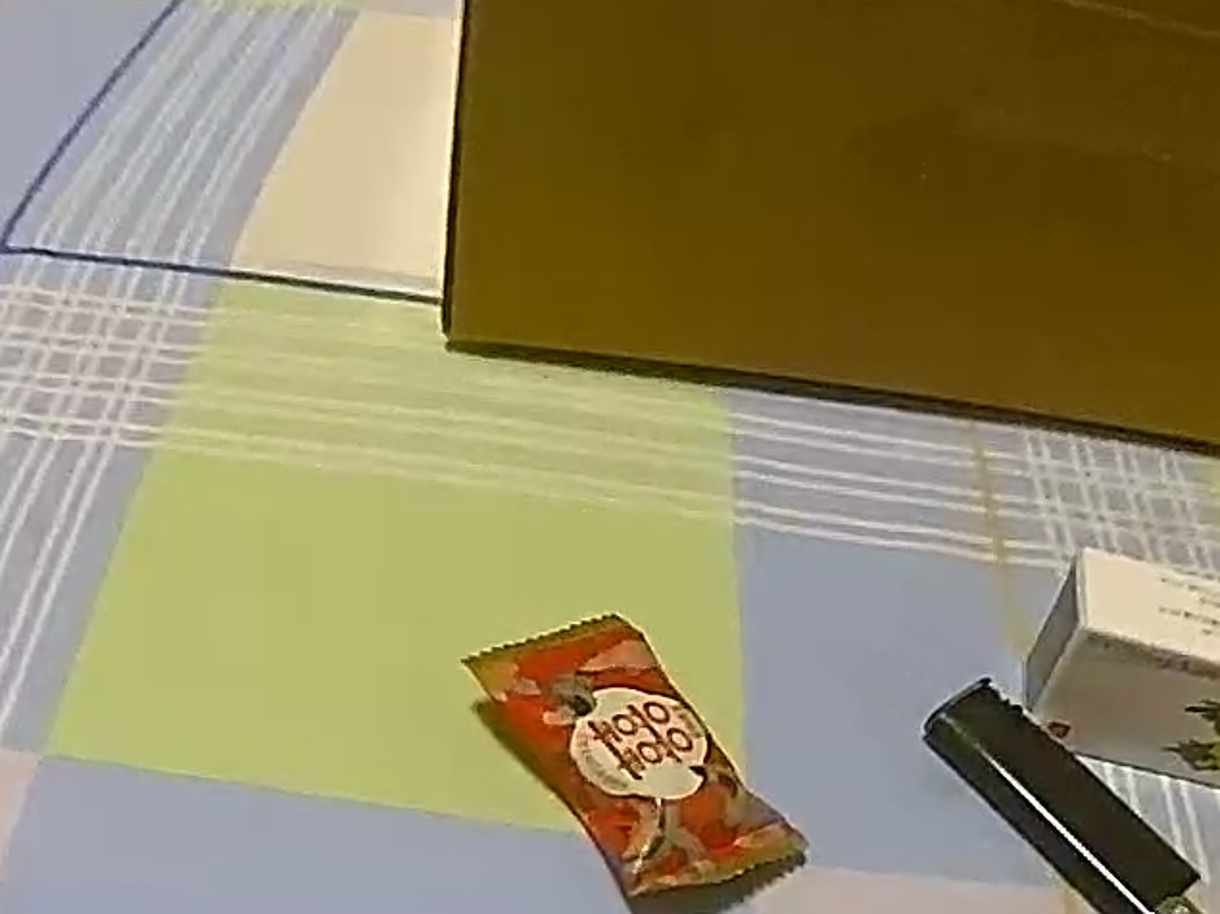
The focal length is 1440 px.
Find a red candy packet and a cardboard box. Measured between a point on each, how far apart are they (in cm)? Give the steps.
Red candy packet: at (583, 697), depth ~ 28.7 cm
Cardboard box: at (861, 64), depth ~ 30.5 cm
Gap across the image ~ 15.7 cm
Depth gap = 30.5 - 28.7 = 1.8 cm
Straight-line distance = sqrt(gap across the image**2 + depth gap**2) = sqrt(15.7**2 + 1.8**2) = 15.8 cm
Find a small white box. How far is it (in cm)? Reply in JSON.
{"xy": [1159, 671], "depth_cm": 29.3}
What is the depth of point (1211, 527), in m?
0.38
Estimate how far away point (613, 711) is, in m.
0.29
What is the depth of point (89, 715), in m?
0.29
